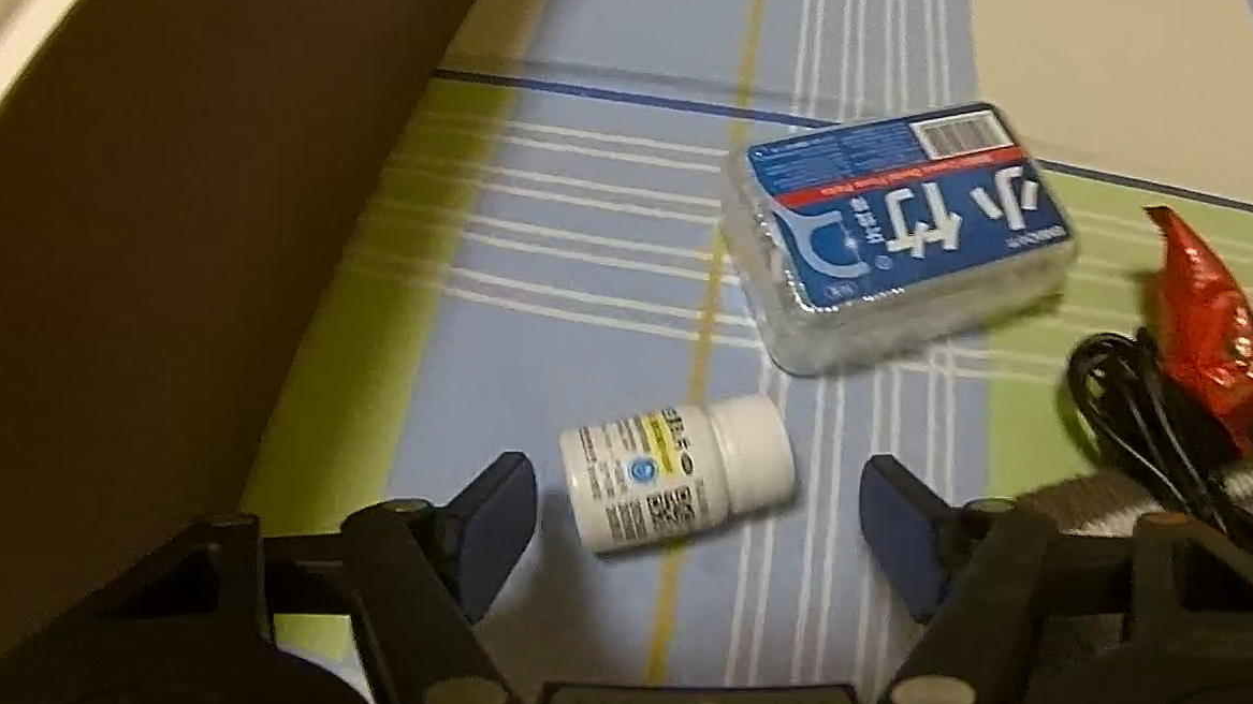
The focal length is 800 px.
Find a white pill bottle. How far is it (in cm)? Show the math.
Position in the image: (675, 473)
Endpoints: (569, 499), (789, 446)
Apparent size = √((789 − 569)² + (499 − 446)²) = 226 px
Actual size ≈ 4.7 cm
Depth = focal length × actual size ÷ apparent size = 800 × 4.7 ÷ 226 = 16.6 cm
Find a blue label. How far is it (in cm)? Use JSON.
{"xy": [898, 236], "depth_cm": 18.5}
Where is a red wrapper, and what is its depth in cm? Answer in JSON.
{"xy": [1209, 325], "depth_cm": 17.6}
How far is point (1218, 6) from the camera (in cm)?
28.6
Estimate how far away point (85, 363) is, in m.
0.108
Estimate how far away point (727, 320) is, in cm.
20.4
